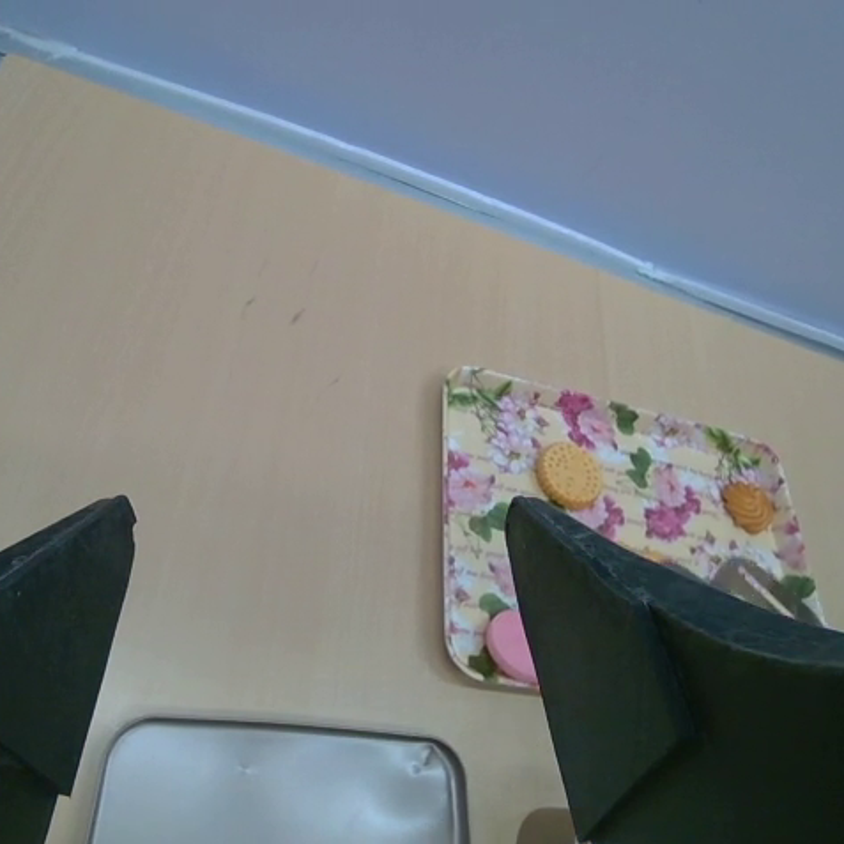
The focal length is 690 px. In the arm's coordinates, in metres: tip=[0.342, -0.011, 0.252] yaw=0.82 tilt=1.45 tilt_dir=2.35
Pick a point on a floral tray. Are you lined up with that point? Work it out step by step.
Floral tray: pixel (666, 464)
Where the gripper would land if it went straight down: (186, 705)
Error right in the picture ≈ 0.335 m
Error up in the picture ≈ 0.187 m
Picture right, in the arm's axes = (cos(yaw), sin(yaw)) = (cos(0.82), sin(0.82)) = (0.682, 0.731)
Picture up, in the arm's axes = (-sin(yaw), cos(yaw)) = (-0.731, 0.682)
Move = error right × picture right + error up × picture up = 0.335 × (0.682, 0.731) + 0.187 × (-0.731, 0.682) = (0.092, 0.372) m
New position = tip + move = (0.342, -0.011) + (0.092, 0.372) = (0.434, 0.361) m
Distance to move = √(0.092² + 0.372²) = 0.383 m
Lined up (within 0.02 m)? 0.383 ≥ 0.02, so no
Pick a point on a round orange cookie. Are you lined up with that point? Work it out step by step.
Round orange cookie: pixel (567, 473)
Where the gripper would land if it went straight down: (186, 705)
Error right in the picture ≈ 0.237 m
Error up in the picture ≈ 0.159 m
Picture right, in the arm's axes = (cos(yaw), sin(yaw)) = (cos(0.82), sin(0.82)) = (0.682, 0.731)
Picture up, in the arm's axes = (-sin(yaw), cos(yaw)) = (-0.731, 0.682)
Move = error right × picture right + error up × picture up = 0.237 × (0.682, 0.731) + 0.159 × (-0.731, 0.682) = (0.045, 0.282) m
New position = tip + move = (0.342, -0.011) + (0.045, 0.282) = (0.387, 0.271) m
Distance to move = √(0.045² + 0.282²) = 0.286 m
Lined up (within 0.02 m)? 0.286 ≥ 0.02, so no
